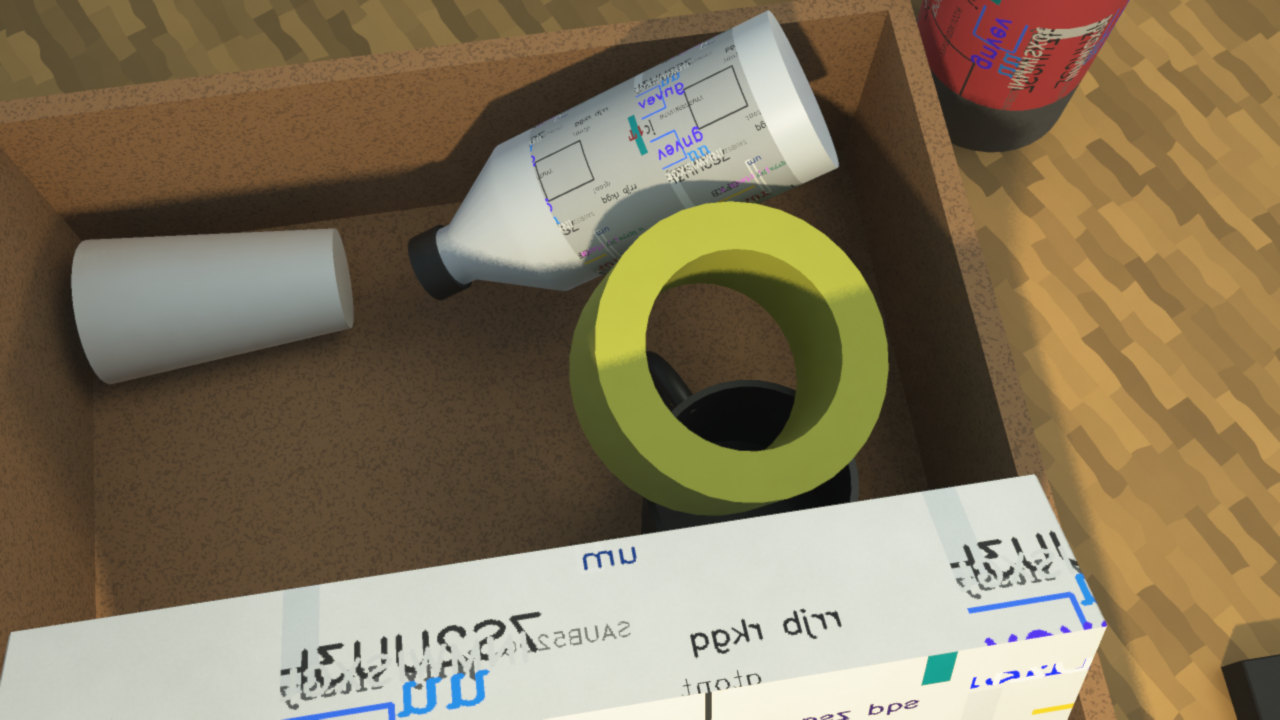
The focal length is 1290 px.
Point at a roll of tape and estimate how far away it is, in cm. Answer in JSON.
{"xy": [813, 327], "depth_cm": 50.4}
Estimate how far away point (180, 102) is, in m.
0.53
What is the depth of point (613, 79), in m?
0.57
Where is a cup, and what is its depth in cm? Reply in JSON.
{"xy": [205, 297], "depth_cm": 56.4}
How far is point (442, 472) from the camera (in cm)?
59.8
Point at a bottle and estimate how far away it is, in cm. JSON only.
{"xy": [634, 165], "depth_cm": 49.7}
